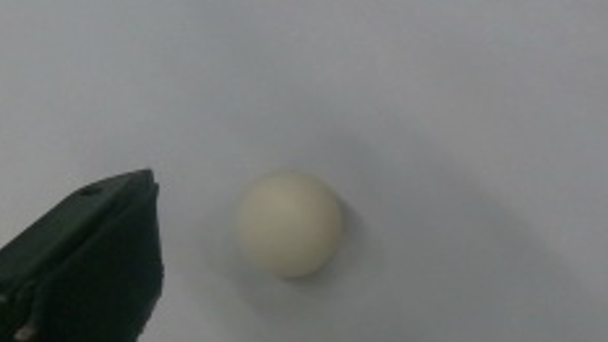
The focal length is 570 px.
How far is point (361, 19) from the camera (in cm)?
28.4
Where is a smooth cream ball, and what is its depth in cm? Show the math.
Location: (288, 215)
Edge pixels: (238, 223), (343, 223)
Apparent span = 343 − 238 = 105 px
True span ≈ 3.8 cm
Depth = focal length × true span / apparent span = 570 × 3.8 / 105 = 20.6 cm
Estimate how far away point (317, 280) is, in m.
0.226
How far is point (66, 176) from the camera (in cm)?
23.1
